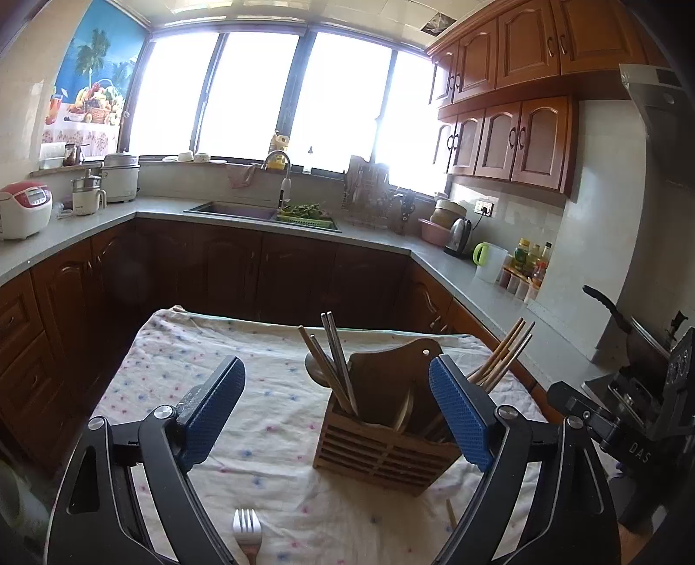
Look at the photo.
**Which of the surface at (x=190, y=181) and the speckled cloth at (x=173, y=348) is the camera farther from?**
The surface at (x=190, y=181) is more distant.

**How much distance separates the camera from the surface at (x=294, y=71)?**
It's 1466 millimetres away.

**The surface at (x=427, y=217) or the spoon at (x=314, y=367), which one's closer?**
It's the spoon at (x=314, y=367).

**When you look at this photo, can you tell me which of the two, the surface at (x=284, y=453) or the wooden utensil holder at (x=382, y=448), is positioned farther away from the camera that took it?**
The surface at (x=284, y=453), I'd say.

